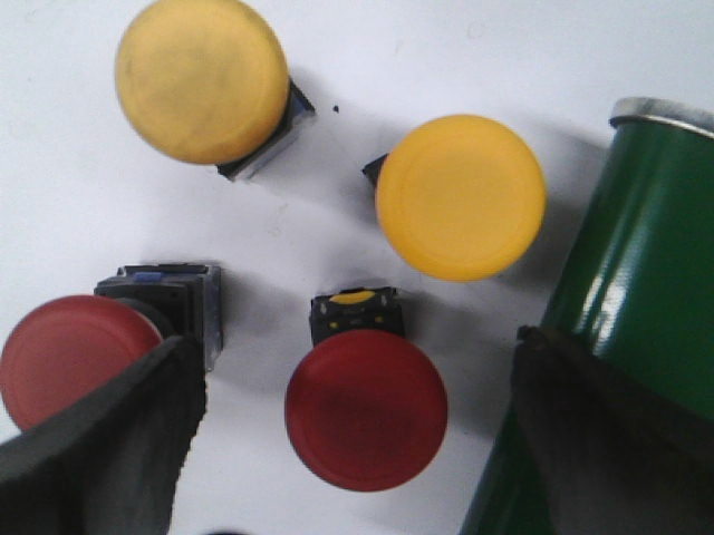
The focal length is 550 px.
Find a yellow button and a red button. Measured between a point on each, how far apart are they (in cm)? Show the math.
Yellow button: at (204, 83), depth ≈ 12.2 cm
Red button: at (365, 401), depth ≈ 12.7 cm
Offset across the image ≈ 8.1 cm
Depth offset = 12.7 - 12.2 = 0.5 cm
Total distance = √(offset across the image² + depth offset²) = √(8.1² + 0.5²) = 8.1 cm
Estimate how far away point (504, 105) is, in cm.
19.6
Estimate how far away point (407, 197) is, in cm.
12.4
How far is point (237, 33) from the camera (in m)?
0.120
